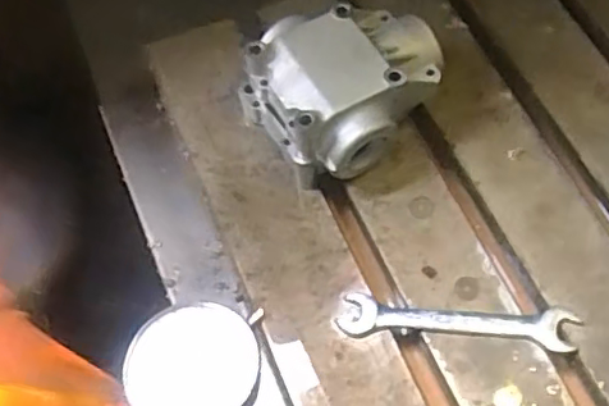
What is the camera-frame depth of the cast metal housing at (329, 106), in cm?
60.8
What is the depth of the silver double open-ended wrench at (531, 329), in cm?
55.1
